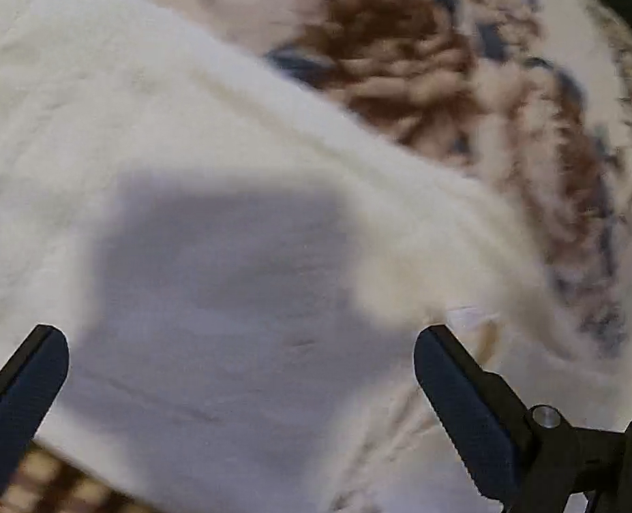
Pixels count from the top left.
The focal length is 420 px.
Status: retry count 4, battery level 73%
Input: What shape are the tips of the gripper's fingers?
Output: The tips of the gripper's fingers are rounded.
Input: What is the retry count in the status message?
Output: The retry count is 4.
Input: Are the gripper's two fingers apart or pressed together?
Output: The gripper's two fingers are apart.
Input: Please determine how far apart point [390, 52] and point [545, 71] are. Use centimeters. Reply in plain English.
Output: roughly 18.7 centimeters
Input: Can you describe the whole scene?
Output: A pale, cream-white cloth fills most of the view, with a dark shadow falling across it. Brown, cream and dark blue patterned material shows at the upper right, and a bit of brown and tan checked material at the lower left. Two dark gripper fingers reach in from the left and right sides.
